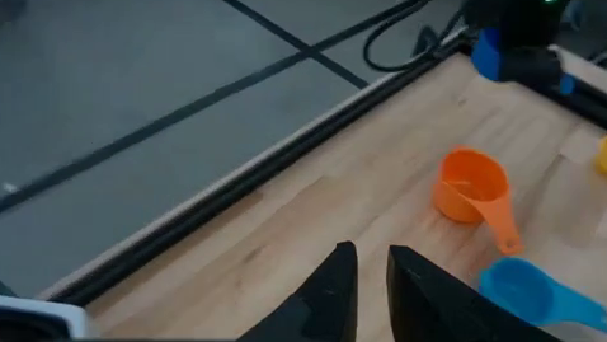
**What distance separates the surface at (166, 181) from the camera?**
It's roughly 157.2 centimetres from the lens.

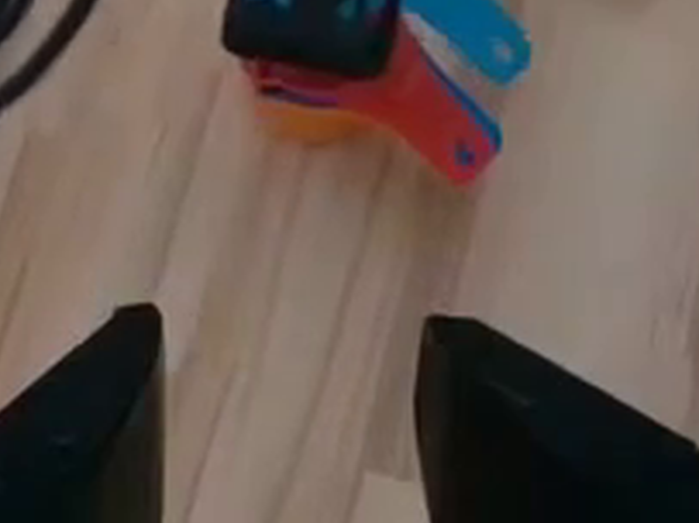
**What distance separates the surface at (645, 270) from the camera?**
It's roughly 56.1 centimetres from the lens.

